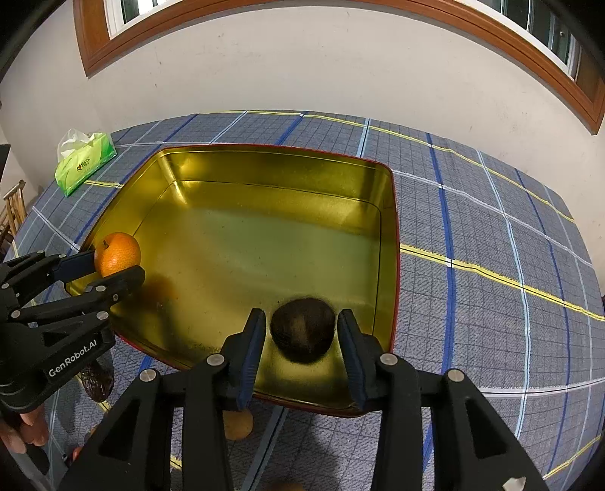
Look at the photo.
**As seen in the photo, which lies farther from the camera: point x=423, y=173 or point x=345, y=122?**
point x=345, y=122

**As seen in the photo, which lies farther from the camera: point x=442, y=132 or point x=246, y=447?**
point x=442, y=132

**As seen in the photo, which lies farther from the camera: point x=161, y=82 or point x=499, y=292?**
point x=161, y=82

